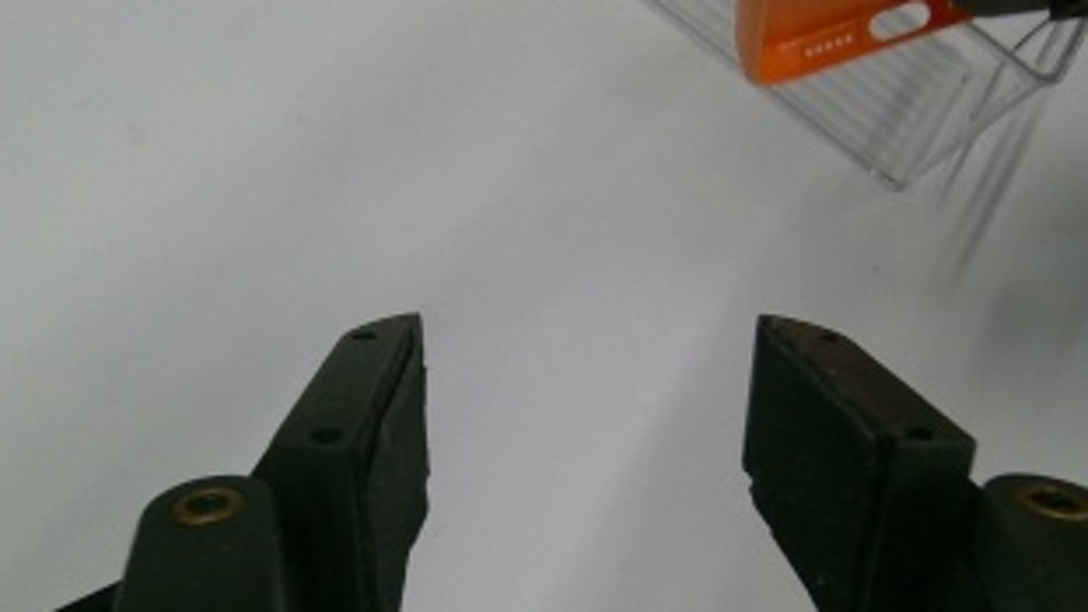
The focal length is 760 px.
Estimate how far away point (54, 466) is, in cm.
21.4
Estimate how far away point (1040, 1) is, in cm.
15.2
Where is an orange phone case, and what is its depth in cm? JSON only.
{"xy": [813, 1], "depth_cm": 15.4}
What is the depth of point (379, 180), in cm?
26.5
